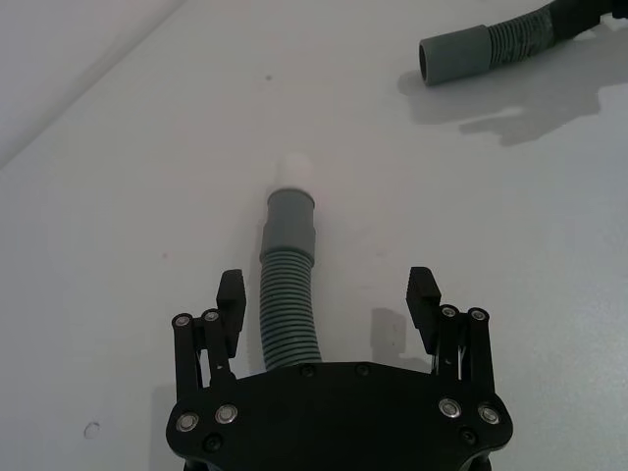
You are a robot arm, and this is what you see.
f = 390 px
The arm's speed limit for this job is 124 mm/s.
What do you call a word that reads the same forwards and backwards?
A palindrome
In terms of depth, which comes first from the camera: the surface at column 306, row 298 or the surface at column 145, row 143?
surface at column 306, row 298
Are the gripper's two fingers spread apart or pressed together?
The two fingers are spread apart.
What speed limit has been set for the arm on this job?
The arm's speed limit is 124 mm/s.
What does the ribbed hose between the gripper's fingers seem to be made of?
It seems to be made of plastic.
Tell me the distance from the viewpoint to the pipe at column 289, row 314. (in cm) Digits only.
18
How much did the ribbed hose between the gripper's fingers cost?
The photo can't show what the hose cost.
